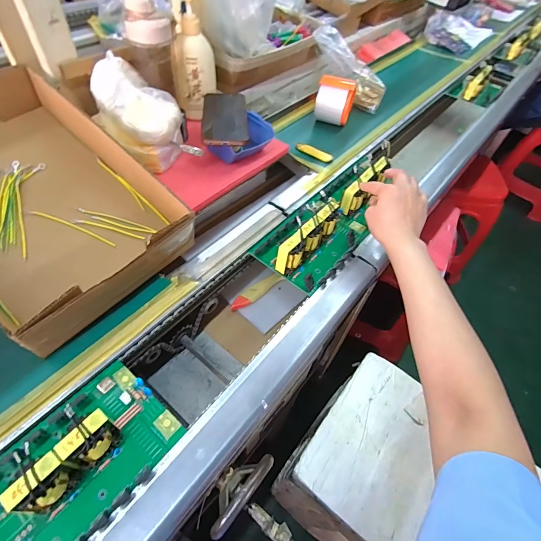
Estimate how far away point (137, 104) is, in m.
0.471
